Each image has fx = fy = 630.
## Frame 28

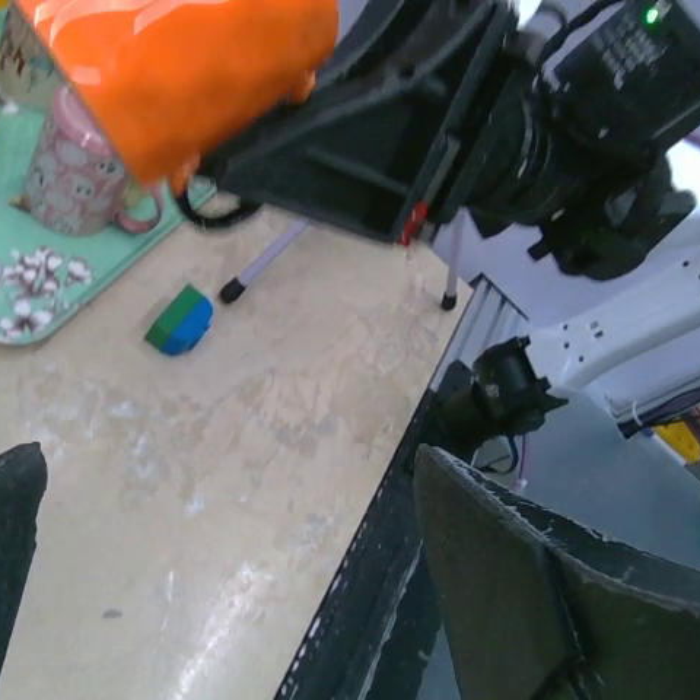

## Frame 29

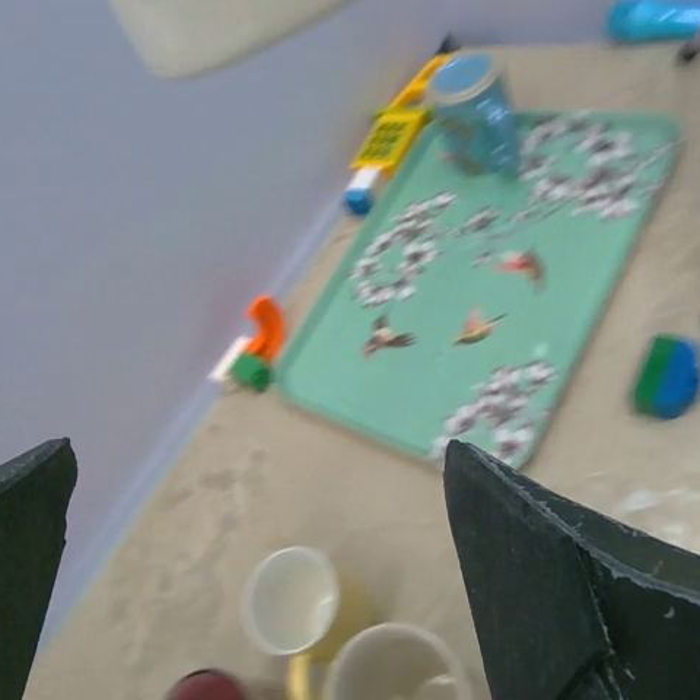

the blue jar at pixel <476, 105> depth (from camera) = 26.5 inches
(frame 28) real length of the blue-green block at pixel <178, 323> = 2.7 inches
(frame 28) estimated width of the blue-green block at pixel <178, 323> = 1.7 inches
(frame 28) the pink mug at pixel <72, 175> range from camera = 21.0 inches
